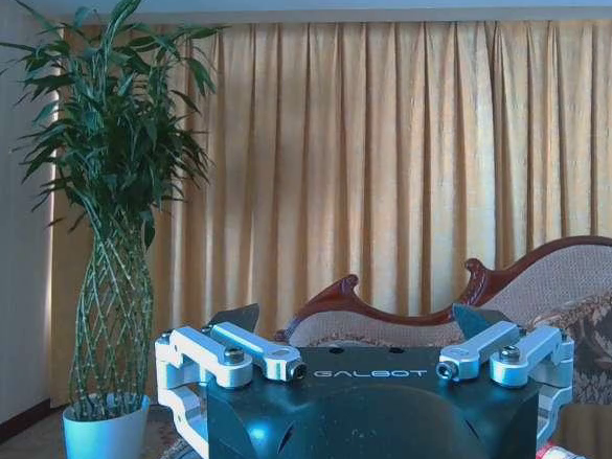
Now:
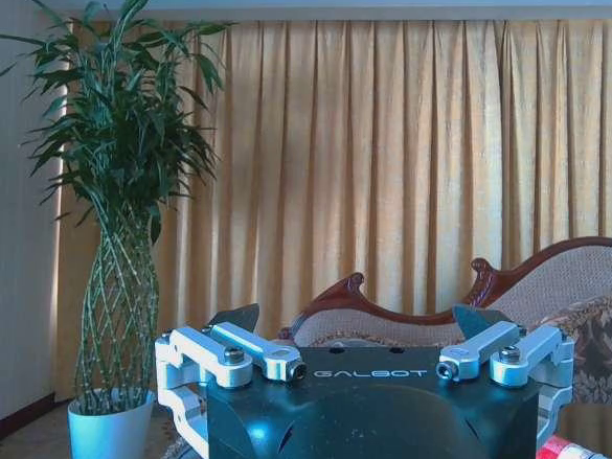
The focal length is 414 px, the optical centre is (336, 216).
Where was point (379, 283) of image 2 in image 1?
[373, 284]
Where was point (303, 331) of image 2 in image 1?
[298, 334]
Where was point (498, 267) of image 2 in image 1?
[491, 266]
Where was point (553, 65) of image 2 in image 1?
[544, 65]
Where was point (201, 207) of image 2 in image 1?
[195, 211]
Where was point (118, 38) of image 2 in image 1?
[109, 43]
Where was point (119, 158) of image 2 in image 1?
[112, 163]
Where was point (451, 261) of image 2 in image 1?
[445, 262]
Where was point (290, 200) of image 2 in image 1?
[284, 202]
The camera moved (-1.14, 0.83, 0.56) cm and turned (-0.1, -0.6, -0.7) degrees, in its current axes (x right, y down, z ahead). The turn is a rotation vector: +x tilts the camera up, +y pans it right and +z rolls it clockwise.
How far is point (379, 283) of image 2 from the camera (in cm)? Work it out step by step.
Same point in image 1: (373, 284)
Lens distortion: small
With the camera's turn undone = (373, 284) rotated by (0.1, 0.6, 0.7) degrees = (377, 284)
Shift in x = 377 - 379 = -2 px, too small to triangulate
Depth ~ 241.3 cm
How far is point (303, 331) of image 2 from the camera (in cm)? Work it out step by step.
Same point in image 1: (298, 334)
Lens distortion: small
With the camera's turn undone = (298, 334) rotated by (0.1, 0.6, 0.7) degrees = (301, 333)
Shift in x = 301 - 303 = -2 px, too small to triangulate
Depth ~ 180.2 cm
